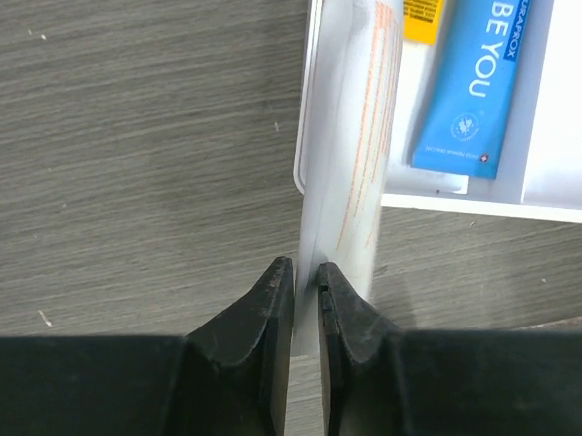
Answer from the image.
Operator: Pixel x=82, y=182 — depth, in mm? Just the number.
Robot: 226
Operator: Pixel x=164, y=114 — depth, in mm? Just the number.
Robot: 220
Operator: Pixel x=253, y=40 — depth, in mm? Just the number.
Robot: 214
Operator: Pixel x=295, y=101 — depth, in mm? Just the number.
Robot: 219
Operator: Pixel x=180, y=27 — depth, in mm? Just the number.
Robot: 213
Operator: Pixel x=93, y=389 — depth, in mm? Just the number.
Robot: 32
